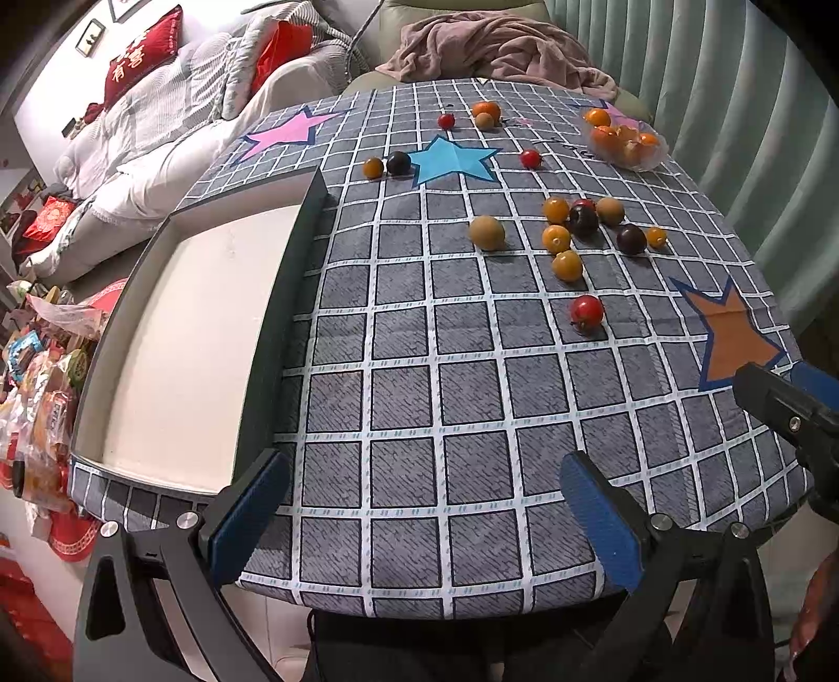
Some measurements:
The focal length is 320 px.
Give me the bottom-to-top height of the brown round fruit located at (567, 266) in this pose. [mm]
16 mm
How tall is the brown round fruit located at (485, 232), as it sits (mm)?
20 mm
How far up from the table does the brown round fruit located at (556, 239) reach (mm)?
17 mm
